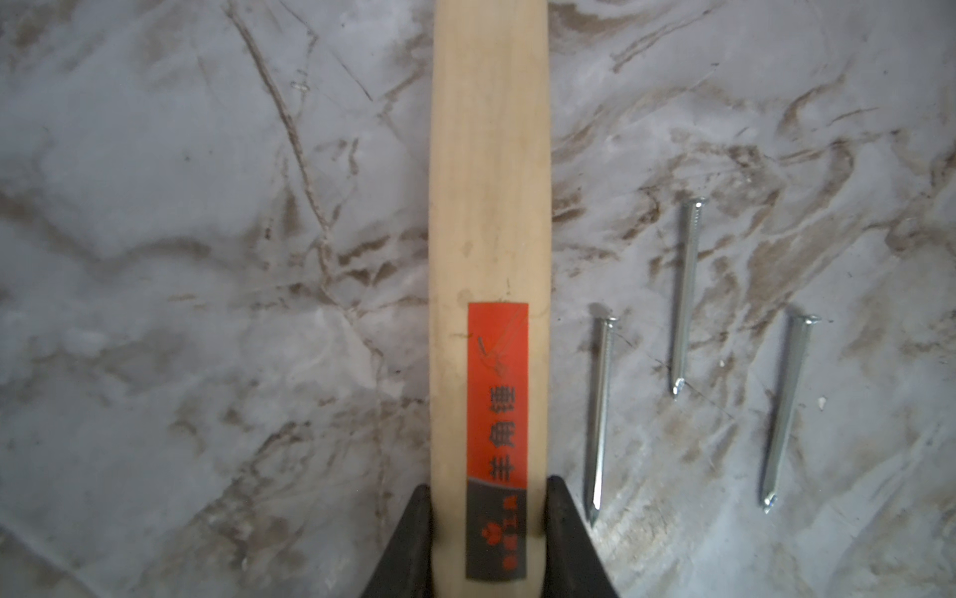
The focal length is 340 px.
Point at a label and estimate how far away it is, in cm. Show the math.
Position in the image: (496, 512)
Edge pixels: (467, 441), (527, 442)
Apparent span = √((527 - 467)² + (442 - 441)²) = 60 px
Actual span ≈ 1.3 cm
Depth = focal length × actual span / apparent span = 340 × 1.3 / 60 = 7.4 cm
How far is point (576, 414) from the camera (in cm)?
10.4
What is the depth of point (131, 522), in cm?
9.2
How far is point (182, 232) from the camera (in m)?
0.098
